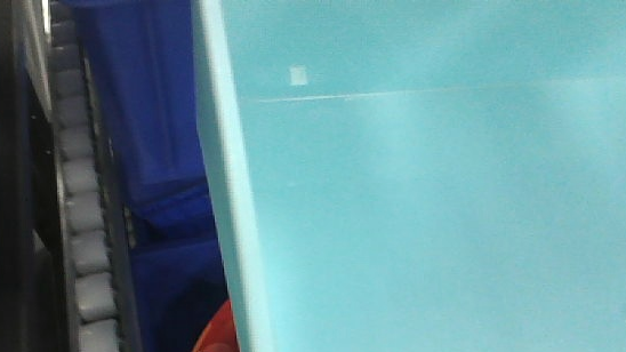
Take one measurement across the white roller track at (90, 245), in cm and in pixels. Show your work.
True size ≈ 2.7 cm
Edge pixels: (71, 247), (108, 244)
Size in the image = √((108 − 71)² + (247 − 244)²) = 37 px
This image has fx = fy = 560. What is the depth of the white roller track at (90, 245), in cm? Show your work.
Distance = focal length × true size / size in the image = 560 × 2.7 / 37 = 40.9 cm
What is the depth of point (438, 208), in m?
0.23
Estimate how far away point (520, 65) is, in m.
0.25
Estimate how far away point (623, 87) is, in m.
0.27
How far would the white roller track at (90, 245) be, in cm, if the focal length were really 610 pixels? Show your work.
Distance = focal length × true size / size in the image = 610 × 2.7 / 37 = 44.5 cm
